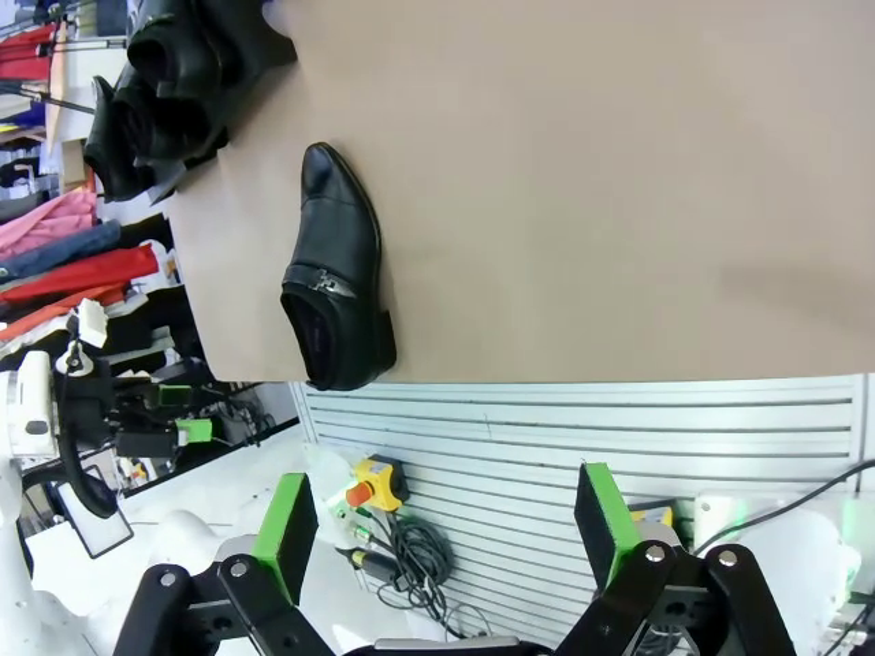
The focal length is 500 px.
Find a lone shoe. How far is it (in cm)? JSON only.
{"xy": [335, 294], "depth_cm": 49.4}
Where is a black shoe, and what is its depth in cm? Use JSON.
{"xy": [171, 75], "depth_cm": 46.7}
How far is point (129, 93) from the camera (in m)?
0.495
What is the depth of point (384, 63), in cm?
44.9
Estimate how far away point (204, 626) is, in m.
0.087
